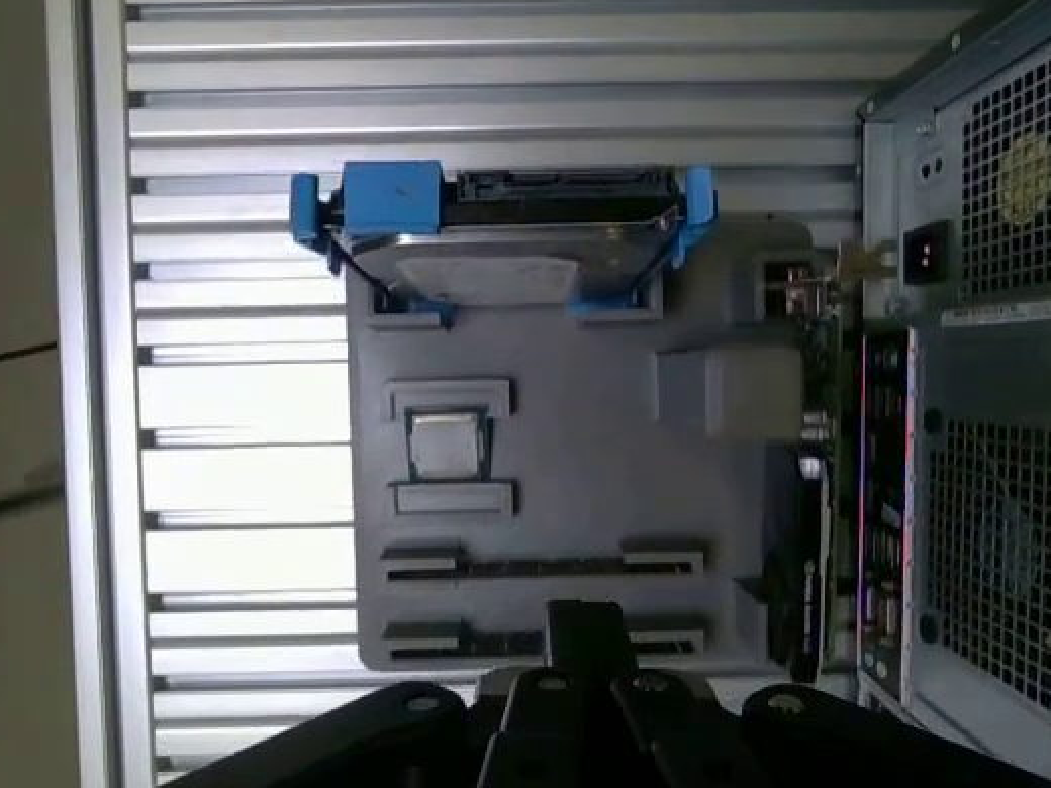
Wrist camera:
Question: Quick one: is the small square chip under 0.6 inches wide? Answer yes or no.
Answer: No.

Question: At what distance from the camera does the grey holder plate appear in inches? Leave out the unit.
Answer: 14.6

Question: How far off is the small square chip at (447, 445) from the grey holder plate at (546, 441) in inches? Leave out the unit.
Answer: 1.8

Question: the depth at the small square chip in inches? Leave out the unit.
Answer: 14.2

